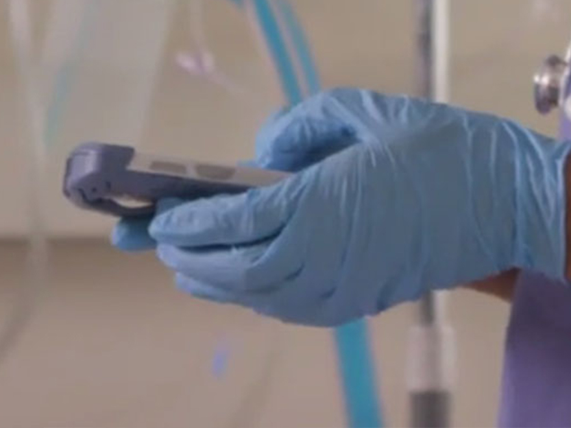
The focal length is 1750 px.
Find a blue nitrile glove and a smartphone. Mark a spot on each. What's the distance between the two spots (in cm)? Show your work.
Blue nitrile glove: pixel (370, 209), depth ≈ 78.0 cm
Smartphone: pixel (149, 179), depth ≈ 76.9 cm
Difference across the image ≈ 9.8 cm
Depth difference = 78.0 − 76.9 = 1.1 cm
Straight-line distance = √(difference across the image² + depth difference²) = √(9.8² + 1.1²) = 9.9 cm
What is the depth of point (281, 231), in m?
0.77
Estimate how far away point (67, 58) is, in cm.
112.9
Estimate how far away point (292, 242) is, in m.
0.77
